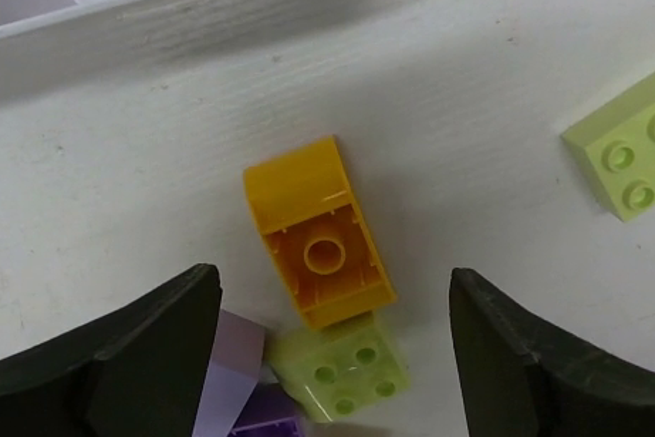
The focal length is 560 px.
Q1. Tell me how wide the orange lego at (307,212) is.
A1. 31mm.

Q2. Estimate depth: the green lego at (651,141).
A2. 174mm.

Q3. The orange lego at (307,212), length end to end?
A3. 60mm.

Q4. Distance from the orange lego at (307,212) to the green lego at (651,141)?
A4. 110mm.

